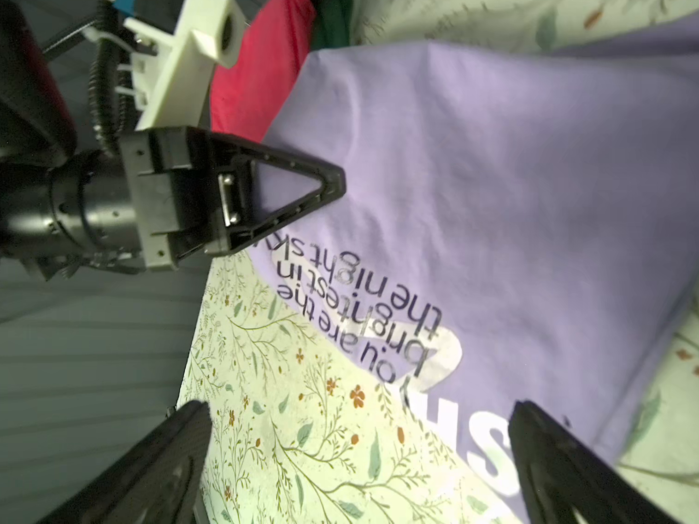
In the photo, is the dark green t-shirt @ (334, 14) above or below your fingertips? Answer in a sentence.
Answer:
In the photo, the dark green t-shirt @ (334, 14) is above the fingertips.
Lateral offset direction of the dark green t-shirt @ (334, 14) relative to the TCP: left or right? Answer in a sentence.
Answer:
To grasp the dark green t-shirt @ (334, 14), the jaws have to slide left.
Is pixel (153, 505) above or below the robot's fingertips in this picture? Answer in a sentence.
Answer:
In the picture, pixel (153, 505) is below the robot's fingertips.
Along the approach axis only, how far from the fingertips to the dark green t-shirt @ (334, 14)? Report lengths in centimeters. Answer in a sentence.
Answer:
Moving straight along its axis, the tool tip reaches the level of the dark green t-shirt @ (334, 14) after 31.4 cm.
